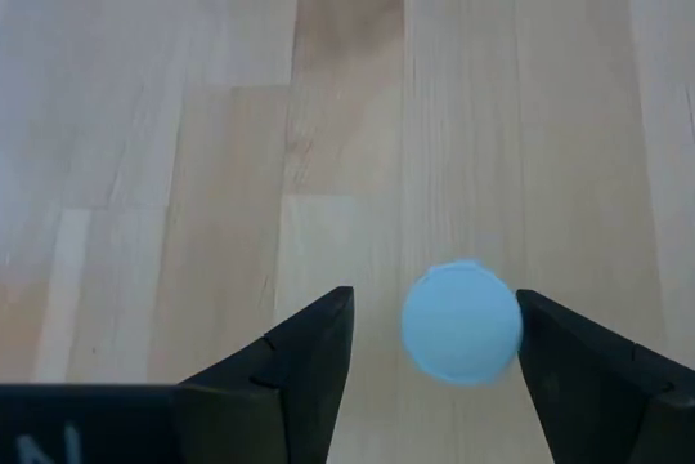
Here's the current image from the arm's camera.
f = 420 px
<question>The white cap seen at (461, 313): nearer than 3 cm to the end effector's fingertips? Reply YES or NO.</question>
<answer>YES.</answer>
